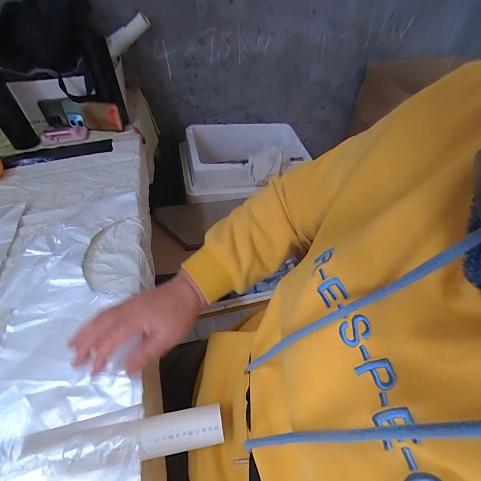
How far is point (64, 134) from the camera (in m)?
0.728
